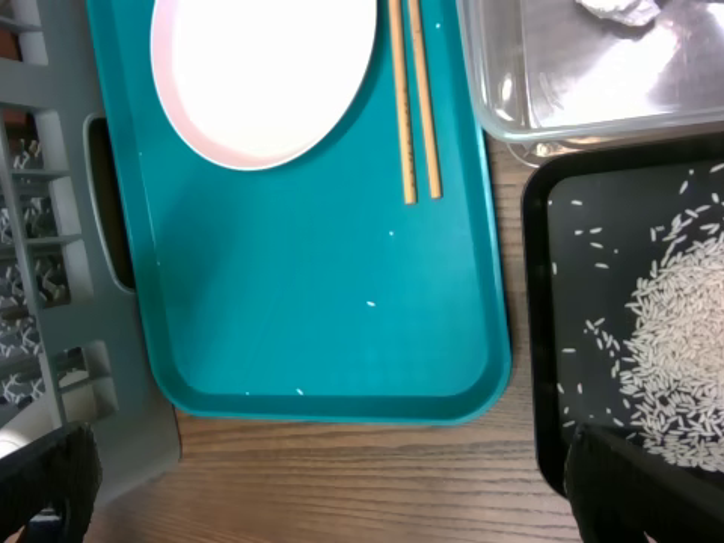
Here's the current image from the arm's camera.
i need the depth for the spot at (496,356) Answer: Approx. 30.8 centimeters
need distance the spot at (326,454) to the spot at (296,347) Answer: Approx. 8.7 centimeters
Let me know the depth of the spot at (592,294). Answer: Approx. 28.6 centimeters
